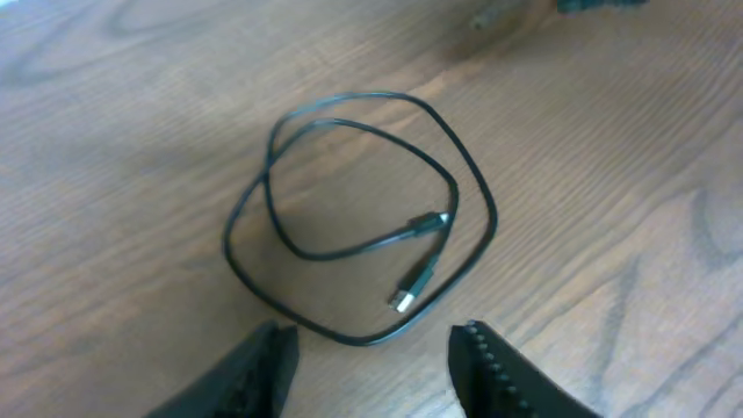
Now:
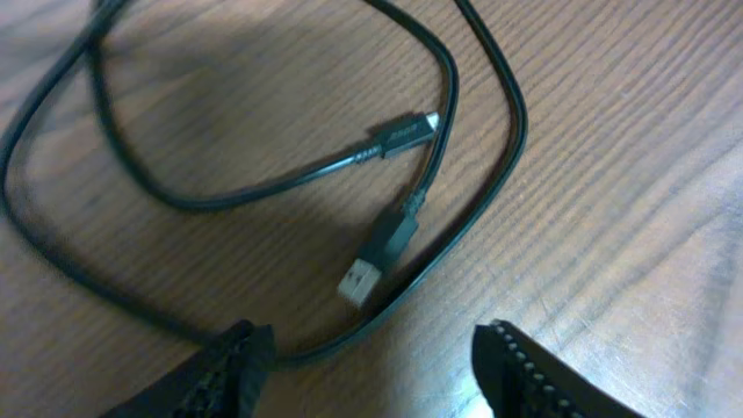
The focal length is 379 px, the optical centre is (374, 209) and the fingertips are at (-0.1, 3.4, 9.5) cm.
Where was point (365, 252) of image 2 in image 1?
[405, 286]
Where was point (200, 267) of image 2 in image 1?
[316, 291]
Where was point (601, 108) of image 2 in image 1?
[544, 212]
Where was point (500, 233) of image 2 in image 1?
[481, 281]
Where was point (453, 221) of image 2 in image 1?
[453, 273]
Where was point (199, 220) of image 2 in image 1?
[315, 266]
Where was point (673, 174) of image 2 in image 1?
[588, 252]
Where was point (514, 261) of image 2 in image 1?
[489, 297]
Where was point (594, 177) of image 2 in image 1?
[539, 251]
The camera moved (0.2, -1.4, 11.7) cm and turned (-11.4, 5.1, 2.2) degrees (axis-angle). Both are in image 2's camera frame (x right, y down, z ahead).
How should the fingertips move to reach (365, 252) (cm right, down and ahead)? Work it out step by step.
Same point in image 1: (405, 286)
Lens distortion: small
With the camera's turn undone = (405, 286) rotated by (11.4, -5.1, -2.2) degrees = (372, 209)
Shift in y = 209 − 252 = -43 px
Pixels from centre = 209 − 209 = 0 px
Depth = (focal length × move down − pixels from centre × move ahead) ÷ shift = (379 × (-1.4) − 0 × 11.7) ÷ (-43) = (-530.6 − 0) ÷ (-43) = -530.6 ÷ (-43) = 12.3 cm
Right of the camera = (x − centre x) × depth ÷ focal length = (365 − 374) × 12.3 ÷ 379 = -0.3 cm
Down from the camera = (y − centre y) × depth ÷ focal length = (252 − 209) × 12.3 ÷ 379 = 1.4 cm
From the fingertips = (right, down, depth) − fingertips = (-0.3, 1.4, 12.3) − (-0.1, 3.4, 9.5) = (-0.2, -2.0, 2.8) cm
Between the fingers? no
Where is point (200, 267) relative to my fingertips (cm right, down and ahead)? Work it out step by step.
Same point in image 1: (316, 291)
Lens distortion: small
With the camera's turn undone = (316, 291) rotated by (11.4, -5.1, -2.2) degrees = (284, 218)
Shift in x = 284 − 200 = 84 px
Pixels from centre = 284 − 374 = -90 px
Depth = (focal length × move right − pixels from centre × move ahead) ÷ shift = (379 × 0.2 − (-90) × 11.7) ÷ 84 = (75.8 − (-1053)) ÷ 84 = 1128.8 ÷ 84 = 13.4 cm
Right of the camera = (x − centre x) × depth ÷ focal length = (200 − 374) × 13.4 ÷ 379 = -6.2 cm
Down from the camera = (y − centre y) × depth ÷ focal length = (267 − 209) × 13.4 ÷ 379 = 2.1 cm
From the fingertips = (right, down, depth) − fingertips = (-6.2, 2.1, 13.4) − (-0.1, 3.4, 9.5) = (-6.1, -1.3, 3.9) cm
Between the fingers? no
